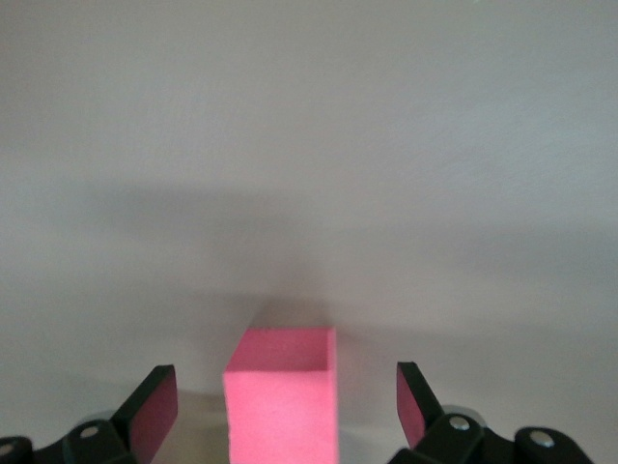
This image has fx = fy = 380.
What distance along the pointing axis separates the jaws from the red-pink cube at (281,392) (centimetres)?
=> Approx. 3.9cm.
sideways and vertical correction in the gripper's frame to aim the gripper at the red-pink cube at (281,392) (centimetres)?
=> Left 0.5cm, down 3.3cm.
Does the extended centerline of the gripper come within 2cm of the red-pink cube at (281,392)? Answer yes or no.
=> No
